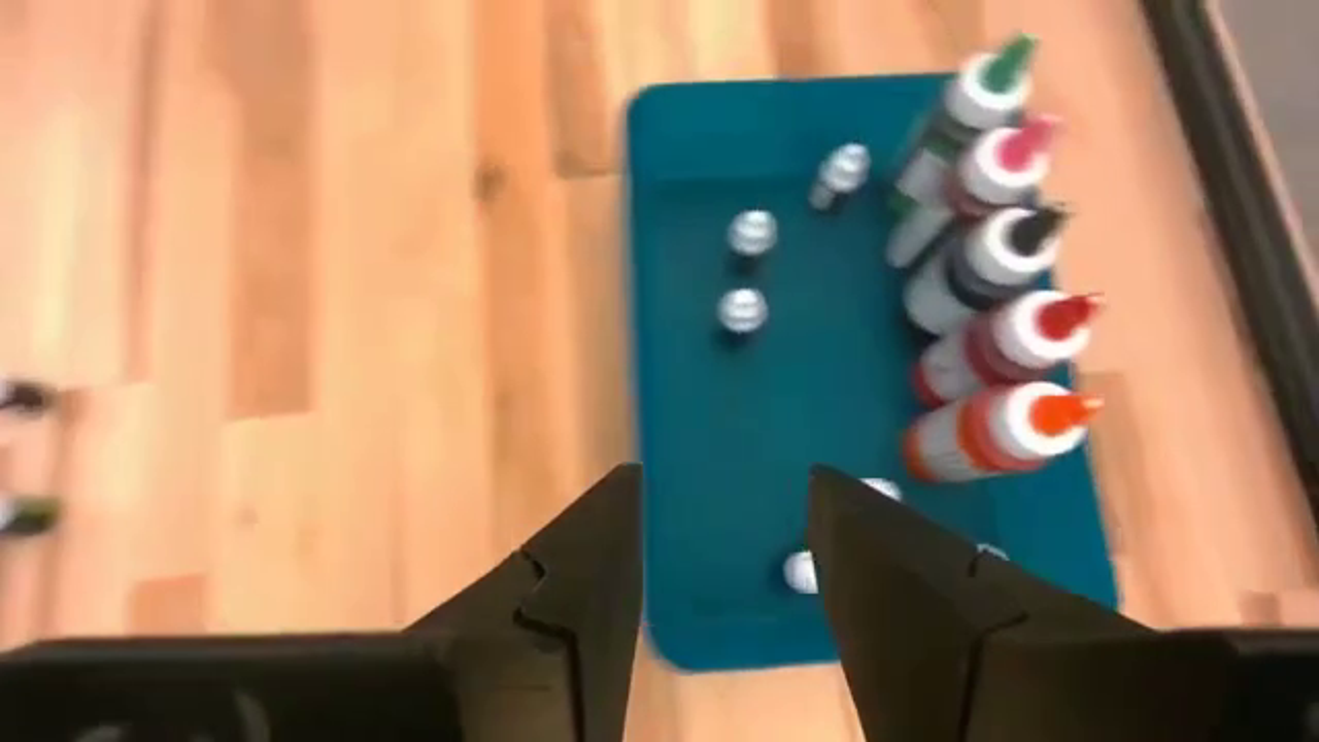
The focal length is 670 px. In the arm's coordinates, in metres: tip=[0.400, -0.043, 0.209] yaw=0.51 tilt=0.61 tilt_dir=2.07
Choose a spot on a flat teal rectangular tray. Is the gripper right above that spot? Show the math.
Flat teal rectangular tray: pixel (681, 310)
Going straight down, the gripper lands at: (679, 526)
Offset right in the picture ≈ 0.000 m
Offset up in the picture ≈ 0.111 m
Picture right, in the arm's axes = (cos(yaw), sin(yaw)) = (cos(0.51), sin(0.51)) = (0.873, 0.488)
Picture up, in the arm's axes = (-sin(yaw), cos(yaw)) = (-0.488, 0.873)
Move = offset right · picture right + offset up · picture up = 0.000 · (0.873, 0.488) + 0.111 · (-0.488, 0.873) = (-0.054, 0.097) m
New position = tip + move = (0.400, -0.043) + (-0.054, 0.097) = (0.346, 0.054) m
Distance to move = √((-0.054)² + 0.097²) = 0.111 m
Lined up (within 0.02 m)? 0.111 ≥ 0.02, so no
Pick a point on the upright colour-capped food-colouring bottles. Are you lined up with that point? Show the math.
Upright colour-capped food-colouring bottles: pixel (990, 339)
Going straight down, the gripper lands at: (679, 526)
Offset right in the picture ≈ 0.121 m
Offset up in the picture ≈ 0.071 m
Picture right, in the arm's axes = (cos(yaw), sin(yaw)) = (cos(0.51), sin(0.51)) = (0.873, 0.488)
Picture up, in the arm's axes = (-sin(yaw), cos(yaw)) = (-0.488, 0.873)
Move = offset right · picture right + offset up · picture up = 0.121 · (0.873, 0.488) + 0.071 · (-0.488, 0.873) = (0.071, 0.121) m
New position = tip + move = (0.400, -0.043) + (0.071, 0.121) = (0.471, 0.078) m
Distance to move = √(0.071² + 0.121²) = 0.140 m
Lined up (within 0.02 m)? 0.140 ≥ 0.02, so no
